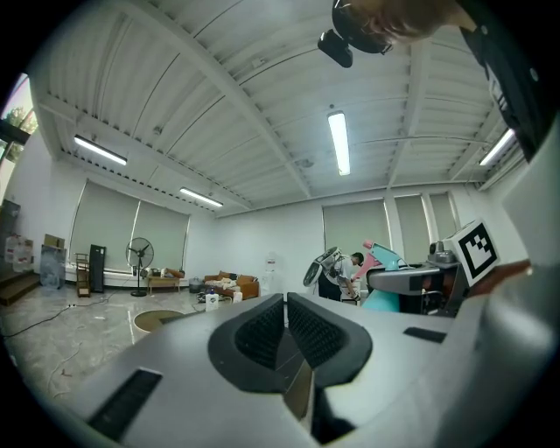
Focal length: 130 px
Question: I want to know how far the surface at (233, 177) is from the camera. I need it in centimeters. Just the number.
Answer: 268.7

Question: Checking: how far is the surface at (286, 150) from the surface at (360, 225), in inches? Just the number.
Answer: 89.5

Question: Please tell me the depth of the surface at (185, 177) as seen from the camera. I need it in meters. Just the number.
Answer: 2.227

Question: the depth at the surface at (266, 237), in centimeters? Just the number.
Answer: 365.8

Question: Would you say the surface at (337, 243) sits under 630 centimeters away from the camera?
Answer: yes

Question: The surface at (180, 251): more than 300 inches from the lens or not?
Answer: no

